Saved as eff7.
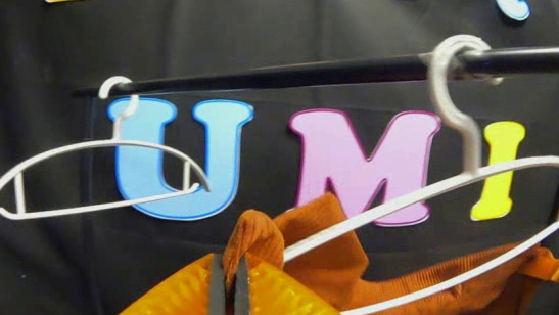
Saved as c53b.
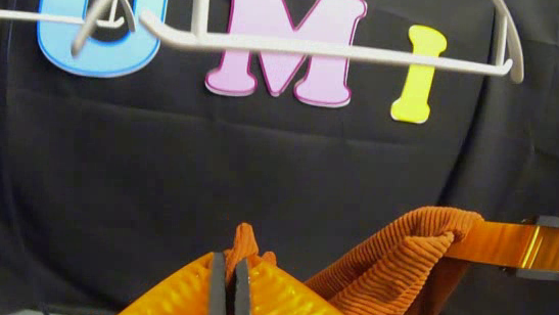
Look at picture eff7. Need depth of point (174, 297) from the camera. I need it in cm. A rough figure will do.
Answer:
10
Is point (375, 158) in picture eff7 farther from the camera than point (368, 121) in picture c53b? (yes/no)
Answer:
No.
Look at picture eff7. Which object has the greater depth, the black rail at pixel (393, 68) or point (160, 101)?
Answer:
point (160, 101)
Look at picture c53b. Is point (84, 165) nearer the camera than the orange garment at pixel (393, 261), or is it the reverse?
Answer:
orange garment at pixel (393, 261)
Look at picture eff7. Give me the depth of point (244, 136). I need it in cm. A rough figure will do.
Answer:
71
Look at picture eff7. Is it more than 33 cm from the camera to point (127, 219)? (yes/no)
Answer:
Yes.
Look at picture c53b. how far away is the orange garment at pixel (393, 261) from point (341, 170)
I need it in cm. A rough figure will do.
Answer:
70
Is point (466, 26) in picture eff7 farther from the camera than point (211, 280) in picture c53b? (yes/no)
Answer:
Yes.
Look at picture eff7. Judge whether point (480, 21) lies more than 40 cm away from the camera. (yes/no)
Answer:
Yes.
